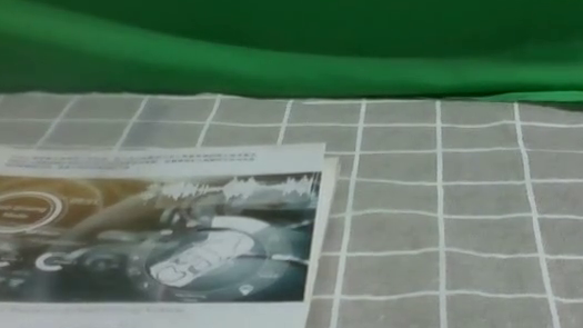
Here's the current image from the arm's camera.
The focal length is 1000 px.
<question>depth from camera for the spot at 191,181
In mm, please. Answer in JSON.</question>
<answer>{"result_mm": 492}</answer>
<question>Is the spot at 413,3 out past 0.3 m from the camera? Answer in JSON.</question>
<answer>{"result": true}</answer>
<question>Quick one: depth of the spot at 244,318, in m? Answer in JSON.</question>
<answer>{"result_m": 0.386}</answer>
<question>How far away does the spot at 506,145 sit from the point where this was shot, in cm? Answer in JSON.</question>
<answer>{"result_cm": 55.5}</answer>
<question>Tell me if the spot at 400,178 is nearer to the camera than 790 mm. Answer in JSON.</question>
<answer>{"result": true}</answer>
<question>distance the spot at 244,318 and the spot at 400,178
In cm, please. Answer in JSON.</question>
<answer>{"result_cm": 17.0}</answer>
